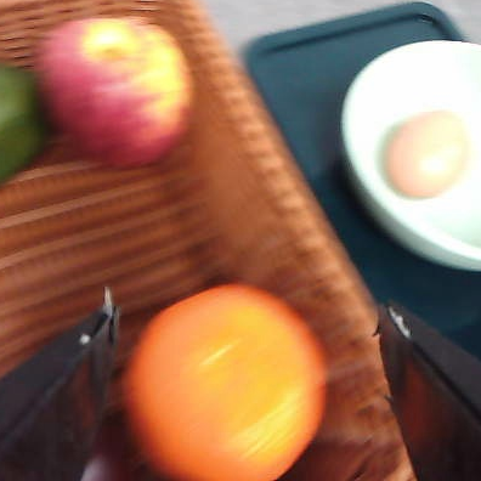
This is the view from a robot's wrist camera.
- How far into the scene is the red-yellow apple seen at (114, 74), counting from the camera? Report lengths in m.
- 0.259 meters
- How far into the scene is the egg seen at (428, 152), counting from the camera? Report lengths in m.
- 0.337 meters
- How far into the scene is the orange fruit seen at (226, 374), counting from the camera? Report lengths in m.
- 0.204 meters
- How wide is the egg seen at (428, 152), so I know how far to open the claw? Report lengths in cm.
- 4.9 centimeters
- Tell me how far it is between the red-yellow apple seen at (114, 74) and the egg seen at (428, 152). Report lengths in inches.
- 7.5 inches
